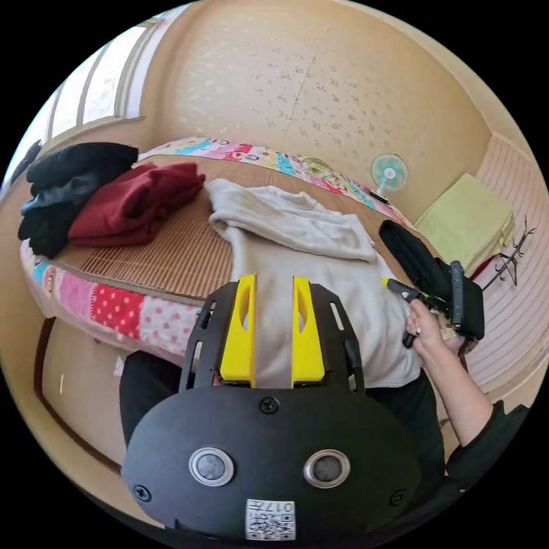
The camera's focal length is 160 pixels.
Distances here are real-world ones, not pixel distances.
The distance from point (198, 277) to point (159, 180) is 22.3 cm.
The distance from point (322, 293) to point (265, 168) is 85.3 cm.
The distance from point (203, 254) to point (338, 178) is 139.8 cm.
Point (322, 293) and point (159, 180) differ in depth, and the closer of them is point (322, 293).
